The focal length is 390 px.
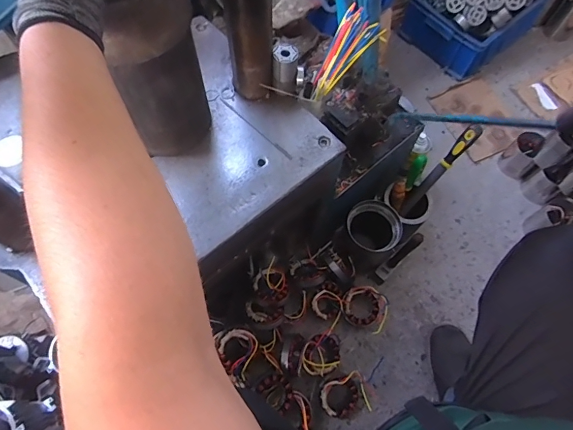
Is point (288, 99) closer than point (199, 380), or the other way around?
point (199, 380)

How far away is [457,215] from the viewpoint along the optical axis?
1045 millimetres

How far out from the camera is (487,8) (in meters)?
1.096

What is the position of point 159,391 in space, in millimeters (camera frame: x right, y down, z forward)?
(-58, 80, 177)

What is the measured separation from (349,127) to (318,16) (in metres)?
0.346

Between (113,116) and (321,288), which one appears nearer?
(113,116)

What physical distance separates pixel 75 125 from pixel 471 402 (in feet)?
1.858

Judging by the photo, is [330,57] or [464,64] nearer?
[330,57]

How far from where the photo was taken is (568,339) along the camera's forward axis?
19.14 inches

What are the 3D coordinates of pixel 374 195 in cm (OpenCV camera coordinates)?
(23.8, -5.2, 105.9)

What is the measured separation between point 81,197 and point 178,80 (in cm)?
31.3

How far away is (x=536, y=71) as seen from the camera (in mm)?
1323

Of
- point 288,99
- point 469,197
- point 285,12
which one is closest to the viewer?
point 288,99

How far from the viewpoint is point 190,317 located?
0.693 feet

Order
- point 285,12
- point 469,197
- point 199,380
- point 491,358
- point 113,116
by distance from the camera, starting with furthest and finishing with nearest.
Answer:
point 469,197 → point 285,12 → point 491,358 → point 113,116 → point 199,380

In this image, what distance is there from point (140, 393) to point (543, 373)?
0.527 metres

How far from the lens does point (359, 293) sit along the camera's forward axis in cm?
90.7

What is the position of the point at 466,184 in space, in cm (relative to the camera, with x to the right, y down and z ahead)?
(50.2, -8.5, 108.9)

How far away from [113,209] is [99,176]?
2.6 cm

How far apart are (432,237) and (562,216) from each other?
31.3cm

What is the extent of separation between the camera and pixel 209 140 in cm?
59.2

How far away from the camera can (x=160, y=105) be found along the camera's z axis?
485 millimetres

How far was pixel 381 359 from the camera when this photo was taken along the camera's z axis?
2.893 feet
